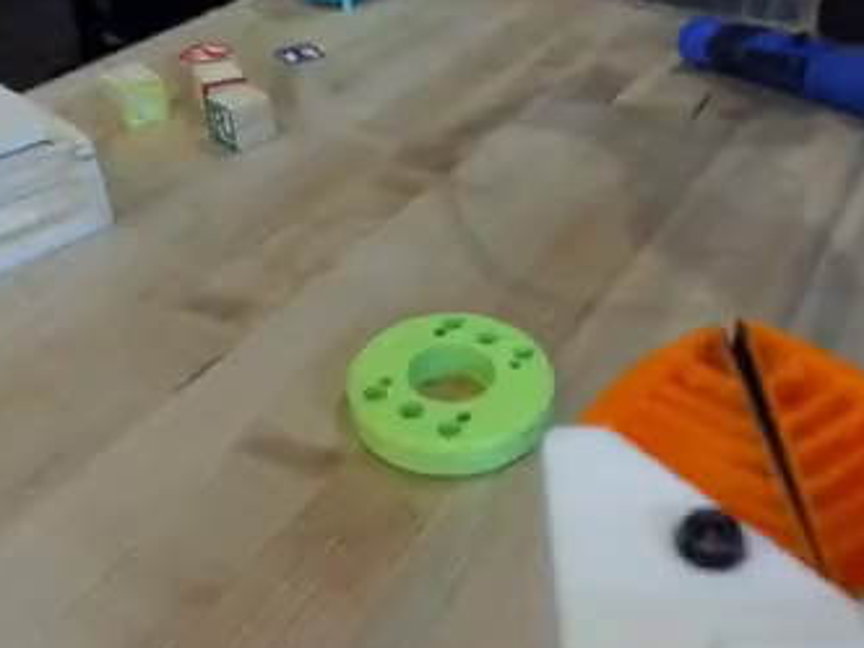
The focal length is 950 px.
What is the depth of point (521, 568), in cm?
35.0
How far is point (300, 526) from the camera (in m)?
0.363
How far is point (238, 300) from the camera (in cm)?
47.7
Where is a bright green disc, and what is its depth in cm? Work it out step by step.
Location: (451, 373)
Edge pixels: (347, 394), (553, 394)
Span in pixels = 553 - 347 = 206 px
True span ≈ 8.6 cm
Depth = focal length × true span / span in pixels = 950 × 8.6 / 206 = 39.7 cm
